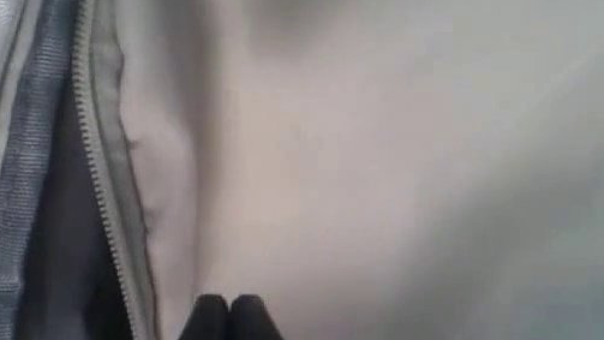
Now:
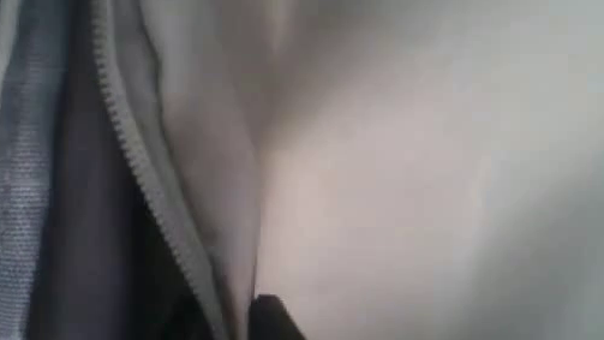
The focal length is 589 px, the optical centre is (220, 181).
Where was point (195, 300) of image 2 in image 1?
on the gripper
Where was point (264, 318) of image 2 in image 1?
on the gripper
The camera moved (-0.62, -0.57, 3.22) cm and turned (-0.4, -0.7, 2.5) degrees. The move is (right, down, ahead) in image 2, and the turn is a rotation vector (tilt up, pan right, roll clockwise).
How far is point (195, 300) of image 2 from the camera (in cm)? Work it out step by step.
Same point in image 1: it moves with the camera, so can't triangulate
Depth ≈ 11.1 cm
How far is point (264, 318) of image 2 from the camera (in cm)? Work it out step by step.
Same point in image 1: it moves with the camera, so can't triangulate
Depth ≈ 10.3 cm
